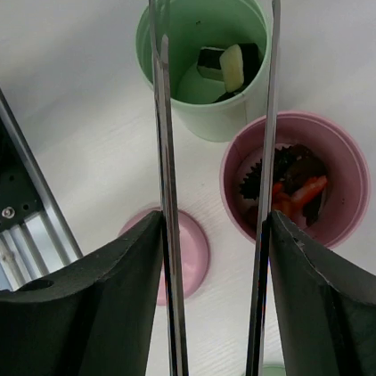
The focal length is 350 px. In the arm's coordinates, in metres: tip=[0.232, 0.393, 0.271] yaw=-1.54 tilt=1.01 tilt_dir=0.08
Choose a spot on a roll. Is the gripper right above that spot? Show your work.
Roll: pixel (227, 63)
Going straight down, the gripper lands at: (227, 216)
Offset right in the image ≈ -0.005 m
Offset up in the image ≈ 0.147 m
Image right, in the arm's axes = (cos(yaw), sin(yaw)) = (cos(-1.54), sin(-1.54)) = (0.031, -1.000)
Image up, in the arm's axes = (-sin(yaw), cos(yaw)) = (1.000, 0.031)
Move = offset right × image right + offset up × image up = -0.005 × (0.031, -1.000) + 0.147 × (1.000, 0.031) = (0.147, 0.010) m
New position = tip + move = (0.232, 0.393) + (0.147, 0.010) = (0.379, 0.403) m
Length of the move = √(0.147² + 0.010²) = 0.147 m
Lined up (within 0.02 m)? 0.147 ≥ 0.02, so no
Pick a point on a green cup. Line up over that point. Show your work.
Green cup: pixel (205, 126)
Going straight down, the gripper lands at: (227, 216)
Offset right in the image ≈ -0.025 m
Offset up in the image ≈ 0.084 m
Image right, in the arm's axes = (cos(yaw), sin(yaw)) = (cos(-1.54), sin(-1.54)) = (0.031, -1.000)
Image up, in the arm's axes = (-sin(yaw), cos(yaw)) = (1.000, 0.031)
Move = offset right × image right + offset up × image up = -0.025 × (0.031, -1.000) + 0.084 × (1.000, 0.031) = (0.083, 0.028) m
New position = tip + move = (0.232, 0.393) + (0.083, 0.028) = (0.315, 0.421) m
Length of the move = √(0.083² + 0.028²) = 0.088 m
Lined up to begin with (within 0.02 m)? 0.088 ≥ 0.02, so no
